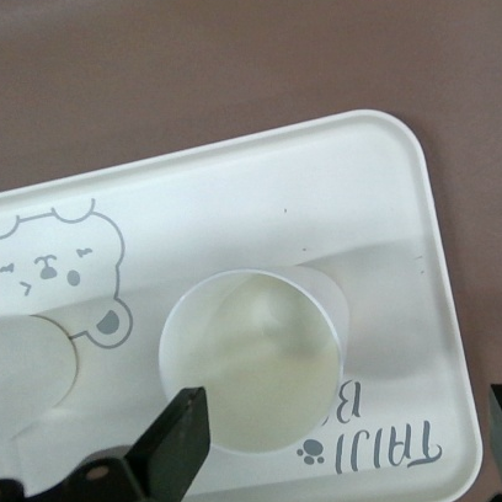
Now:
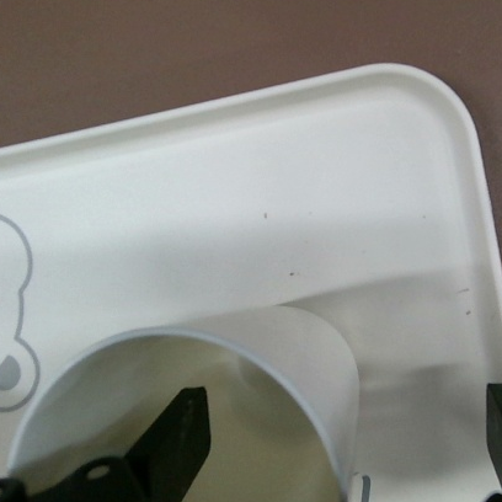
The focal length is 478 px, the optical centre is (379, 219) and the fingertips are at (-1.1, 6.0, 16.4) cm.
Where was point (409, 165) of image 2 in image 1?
[380, 175]
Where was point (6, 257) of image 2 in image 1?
[105, 242]
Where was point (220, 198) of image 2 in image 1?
[253, 200]
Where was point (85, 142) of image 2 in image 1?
[159, 163]
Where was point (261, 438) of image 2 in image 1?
[286, 357]
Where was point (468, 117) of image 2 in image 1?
[418, 144]
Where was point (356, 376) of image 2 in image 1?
[348, 310]
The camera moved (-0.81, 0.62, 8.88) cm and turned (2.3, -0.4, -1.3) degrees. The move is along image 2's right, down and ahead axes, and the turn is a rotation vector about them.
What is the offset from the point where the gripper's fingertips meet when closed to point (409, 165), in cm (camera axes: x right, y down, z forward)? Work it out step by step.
Same point in image 1: (380, 175)
Lens distortion: small
Without the rotation = (380, 175) rotated by (-2.3, 0.4, 1.3) degrees = (384, 194)
Disparity in y = 194 - 165 = 29 px
Pixels from centre = 194 - 219 = -25 px
Depth = (focal length × move down - pixels from centre × move ahead) / disparity = (478 × 0.62 - (-25) × 8.88) / 29 = (296.36 - (-222)) / 29 = 518.36 / 29 = 17.9 cm
Right of the camera = (x - centre x) × depth / focal length = (409 - 379) × 17.9 / 478 = 1.1 cm
Down from the camera = (y - centre y) × depth / focal length = (165 - 219) × 17.9 / 478 = -2.0 cm
Offset = (right, down, depth) - fingertips = (1.1, -2.0, 17.9) - (-1.1, 6.0, 16.4) = (2.2, -8.0, 1.5) cm
Between the fingers? no
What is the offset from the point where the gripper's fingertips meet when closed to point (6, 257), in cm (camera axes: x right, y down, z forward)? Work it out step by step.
Same point in image 1: (105, 242)
Lens distortion: small
Without the rotation = (105, 242) rotated by (-2.3, 0.4, 1.3) degrees = (108, 255)
Disparity in x = 108 - 6 = 102 px
Pixels from centre = 108 - 379 = -271 px
Depth = (focal length × move right - pixels from centre × move ahead) / disparity = (478 × (-0.81) - (-271) × 8.88) / 102 = (-387.18 - (-2406.48)) / 102 = 2019.3 / 102 = 19.8 cm
Right of the camera ≈ -15.7 cm
Down from the camera ≈ 1.6 cm
Offset = (right, down, depth) - fingertips = (-15.7, 1.6, 19.8) - (-1.1, 6.0, 16.4) = (-14.6, -4.4, 3.4) cm
Between the fingers? no
